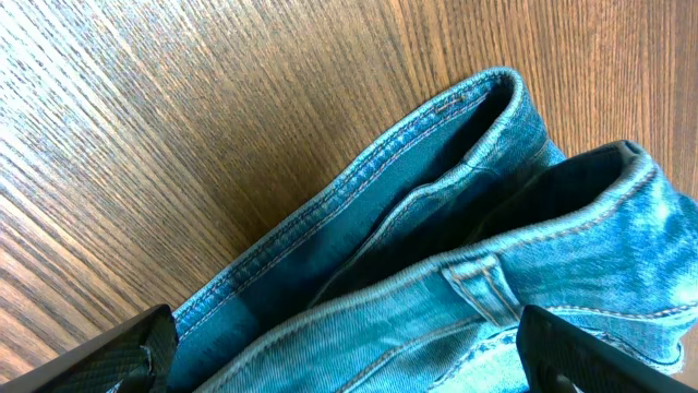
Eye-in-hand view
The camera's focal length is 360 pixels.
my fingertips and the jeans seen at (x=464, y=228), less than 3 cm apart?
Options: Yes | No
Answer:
No
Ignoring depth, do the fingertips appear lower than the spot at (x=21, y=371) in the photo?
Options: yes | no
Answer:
no
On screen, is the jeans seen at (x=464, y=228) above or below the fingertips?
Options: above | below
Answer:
above
